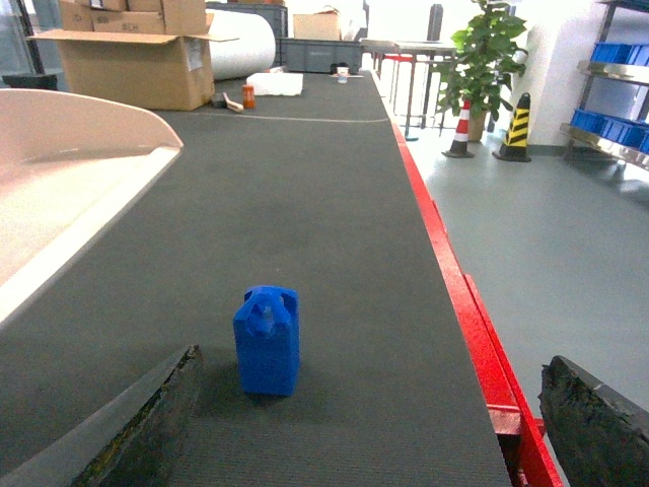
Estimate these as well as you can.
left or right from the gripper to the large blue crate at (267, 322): Left.
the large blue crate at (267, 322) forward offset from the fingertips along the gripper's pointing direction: 17.1 centimeters.
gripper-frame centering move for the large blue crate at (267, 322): 6.2 centimeters to the left and 13.7 centimeters down.
